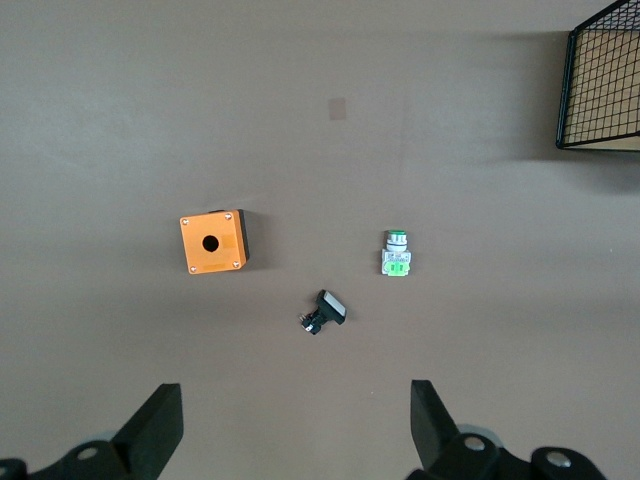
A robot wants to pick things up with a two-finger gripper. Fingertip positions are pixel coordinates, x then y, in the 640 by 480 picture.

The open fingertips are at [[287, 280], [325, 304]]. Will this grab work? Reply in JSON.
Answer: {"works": false, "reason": "finger_hits_object"}

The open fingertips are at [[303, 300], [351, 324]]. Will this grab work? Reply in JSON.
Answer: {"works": true}

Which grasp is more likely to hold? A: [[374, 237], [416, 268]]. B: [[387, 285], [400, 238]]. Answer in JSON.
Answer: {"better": "A", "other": "finger_hits_object"}

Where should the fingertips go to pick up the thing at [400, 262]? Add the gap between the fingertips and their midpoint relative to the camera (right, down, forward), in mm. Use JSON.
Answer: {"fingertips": [[374, 250], [414, 252]], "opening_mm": 58, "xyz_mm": [104, 11, 567]}

